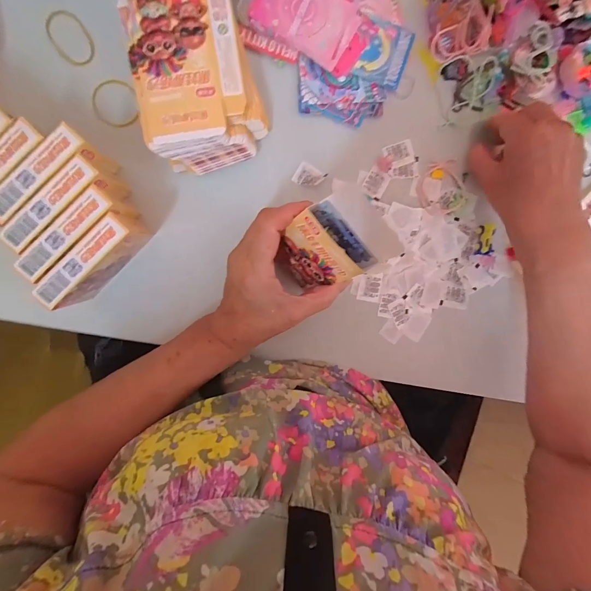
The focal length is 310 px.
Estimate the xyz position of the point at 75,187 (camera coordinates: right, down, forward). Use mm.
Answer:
(-168, -82, 235)

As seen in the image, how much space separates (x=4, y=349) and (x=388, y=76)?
862 millimetres

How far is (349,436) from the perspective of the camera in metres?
0.256

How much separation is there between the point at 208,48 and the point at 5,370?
2.556 feet

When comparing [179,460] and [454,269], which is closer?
[179,460]

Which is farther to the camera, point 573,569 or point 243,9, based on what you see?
point 243,9

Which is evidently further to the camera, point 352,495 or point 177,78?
point 177,78

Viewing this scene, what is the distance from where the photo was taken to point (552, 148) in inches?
9.77

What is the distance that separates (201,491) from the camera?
0.173m

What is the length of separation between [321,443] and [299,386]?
56 millimetres

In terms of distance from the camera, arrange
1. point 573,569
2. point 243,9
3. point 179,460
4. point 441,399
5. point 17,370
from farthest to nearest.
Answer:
point 17,370, point 441,399, point 243,9, point 573,569, point 179,460

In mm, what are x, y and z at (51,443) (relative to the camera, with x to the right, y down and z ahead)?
(-194, 117, 244)

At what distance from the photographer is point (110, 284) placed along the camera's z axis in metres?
0.307

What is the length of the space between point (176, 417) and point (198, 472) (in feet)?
0.296

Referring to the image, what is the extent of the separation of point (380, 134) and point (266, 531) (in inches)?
13.63

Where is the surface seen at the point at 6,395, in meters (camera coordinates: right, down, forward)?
(-0.635, 0.220, 0.678)

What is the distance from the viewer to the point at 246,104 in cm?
26.2

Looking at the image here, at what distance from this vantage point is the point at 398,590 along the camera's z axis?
152 millimetres

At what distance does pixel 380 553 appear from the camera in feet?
0.548

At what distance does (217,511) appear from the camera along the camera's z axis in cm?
16.5

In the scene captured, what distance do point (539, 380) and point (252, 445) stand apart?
0.256 m

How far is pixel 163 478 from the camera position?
0.178 metres

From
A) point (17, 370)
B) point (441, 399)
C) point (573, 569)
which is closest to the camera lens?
point (573, 569)
